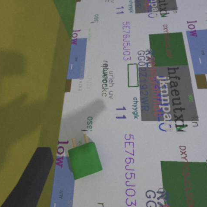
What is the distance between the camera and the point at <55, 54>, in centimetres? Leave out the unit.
51.2
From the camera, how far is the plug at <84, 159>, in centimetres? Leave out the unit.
20.3
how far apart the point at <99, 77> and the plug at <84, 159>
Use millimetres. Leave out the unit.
143
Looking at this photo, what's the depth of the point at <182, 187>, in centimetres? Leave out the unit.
19.9
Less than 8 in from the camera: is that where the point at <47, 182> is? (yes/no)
no
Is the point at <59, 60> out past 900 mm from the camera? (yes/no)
no
